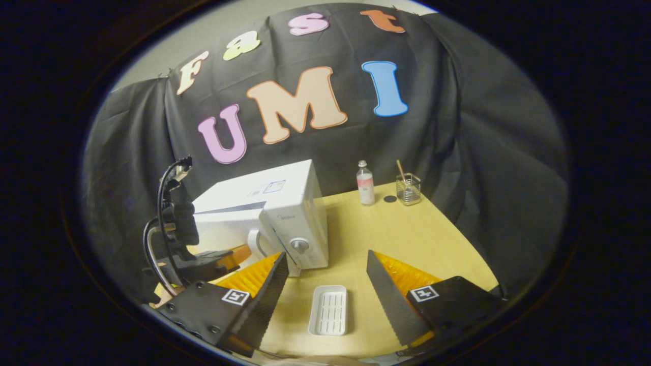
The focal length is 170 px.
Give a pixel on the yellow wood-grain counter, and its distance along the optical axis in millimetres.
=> column 407, row 229, 454 millimetres
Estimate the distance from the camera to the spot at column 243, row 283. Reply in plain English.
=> Somewhere near 80 millimetres.
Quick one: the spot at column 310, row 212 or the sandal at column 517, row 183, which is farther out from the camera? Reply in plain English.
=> I don't see any sandal in this image.
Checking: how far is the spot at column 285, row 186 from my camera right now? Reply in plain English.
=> Approximately 358 millimetres.
